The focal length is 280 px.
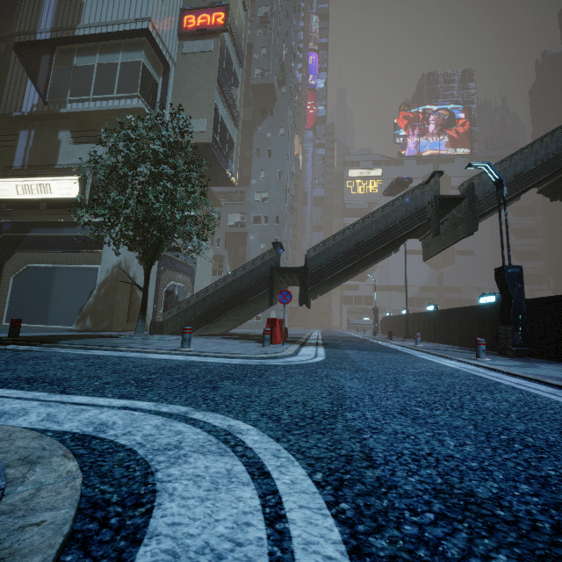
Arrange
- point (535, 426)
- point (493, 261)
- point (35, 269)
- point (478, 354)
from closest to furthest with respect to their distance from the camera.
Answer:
point (535, 426) < point (478, 354) < point (35, 269) < point (493, 261)

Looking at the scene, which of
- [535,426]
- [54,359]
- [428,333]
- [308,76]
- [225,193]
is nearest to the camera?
[535,426]

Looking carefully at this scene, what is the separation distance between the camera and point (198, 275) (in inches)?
921

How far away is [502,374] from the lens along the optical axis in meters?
5.61

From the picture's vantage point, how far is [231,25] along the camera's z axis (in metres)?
22.0

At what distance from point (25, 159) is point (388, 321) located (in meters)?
30.8

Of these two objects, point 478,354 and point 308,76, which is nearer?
point 478,354

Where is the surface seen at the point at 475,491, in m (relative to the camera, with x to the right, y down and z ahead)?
(0.98, 1.06, 1.42)

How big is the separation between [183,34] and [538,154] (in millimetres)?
22465

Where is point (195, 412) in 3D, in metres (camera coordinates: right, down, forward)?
(-0.74, 1.14, 2.44)

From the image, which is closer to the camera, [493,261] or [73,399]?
[73,399]

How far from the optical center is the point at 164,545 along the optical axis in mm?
996

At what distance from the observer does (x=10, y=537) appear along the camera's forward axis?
971 millimetres

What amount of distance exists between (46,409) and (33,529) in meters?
1.71

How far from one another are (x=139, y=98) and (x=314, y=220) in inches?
2440

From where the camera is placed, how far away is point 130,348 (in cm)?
689

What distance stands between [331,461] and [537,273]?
94.9 metres

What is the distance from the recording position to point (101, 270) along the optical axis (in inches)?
567

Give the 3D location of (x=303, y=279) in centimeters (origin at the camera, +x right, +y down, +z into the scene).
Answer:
(91, -5, 1143)

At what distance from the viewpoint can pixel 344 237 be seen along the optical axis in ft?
40.8

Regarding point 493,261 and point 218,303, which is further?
point 493,261

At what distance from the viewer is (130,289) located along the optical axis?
15.1 metres

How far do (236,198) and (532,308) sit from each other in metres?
33.3
